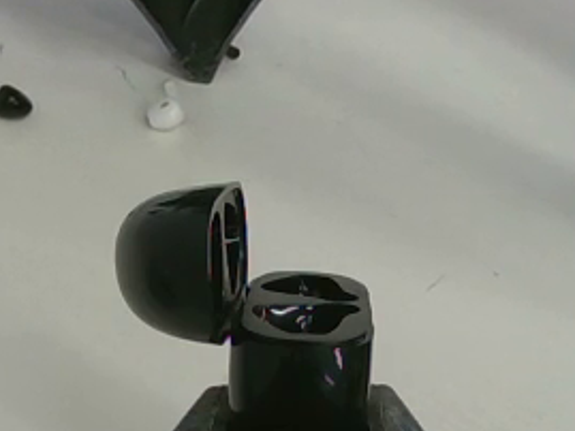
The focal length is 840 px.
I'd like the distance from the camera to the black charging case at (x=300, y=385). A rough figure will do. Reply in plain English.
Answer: Looks like 12 centimeters.
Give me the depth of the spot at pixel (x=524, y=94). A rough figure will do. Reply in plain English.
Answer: Looks like 49 centimeters.
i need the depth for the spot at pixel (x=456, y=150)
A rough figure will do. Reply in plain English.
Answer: Roughly 44 centimeters from the viewpoint.
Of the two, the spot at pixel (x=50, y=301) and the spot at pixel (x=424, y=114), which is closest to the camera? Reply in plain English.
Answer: The spot at pixel (x=50, y=301) is in front.
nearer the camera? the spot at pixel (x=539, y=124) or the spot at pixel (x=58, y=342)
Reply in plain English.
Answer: The spot at pixel (x=58, y=342), it seems.
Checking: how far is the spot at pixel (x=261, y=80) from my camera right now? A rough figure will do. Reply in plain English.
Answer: It's 44 centimeters away.
